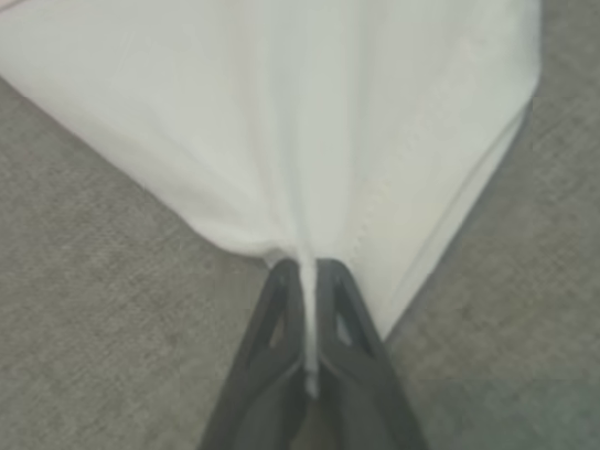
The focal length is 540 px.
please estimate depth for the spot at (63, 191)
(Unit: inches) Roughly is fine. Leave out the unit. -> 4
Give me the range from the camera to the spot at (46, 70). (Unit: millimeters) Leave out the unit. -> 121
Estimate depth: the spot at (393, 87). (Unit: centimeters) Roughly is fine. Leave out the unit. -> 10
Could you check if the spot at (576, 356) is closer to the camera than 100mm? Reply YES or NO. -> YES
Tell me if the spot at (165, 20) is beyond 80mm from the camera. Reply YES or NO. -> YES
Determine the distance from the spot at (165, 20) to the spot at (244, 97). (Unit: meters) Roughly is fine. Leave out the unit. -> 0.03
